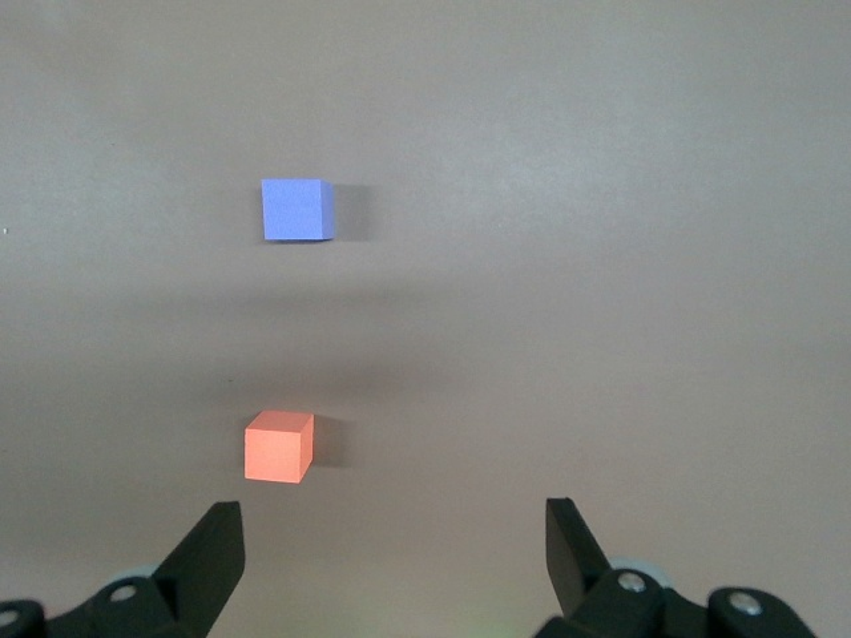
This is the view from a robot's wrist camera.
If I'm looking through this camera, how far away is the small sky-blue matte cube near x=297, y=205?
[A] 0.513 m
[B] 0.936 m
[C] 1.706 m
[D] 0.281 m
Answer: A
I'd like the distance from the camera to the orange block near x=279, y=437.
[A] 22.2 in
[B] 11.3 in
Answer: A
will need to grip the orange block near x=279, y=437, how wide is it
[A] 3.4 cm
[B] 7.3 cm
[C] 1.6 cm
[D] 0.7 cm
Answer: B
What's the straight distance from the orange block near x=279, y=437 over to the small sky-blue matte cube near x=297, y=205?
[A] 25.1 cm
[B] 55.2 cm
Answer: A
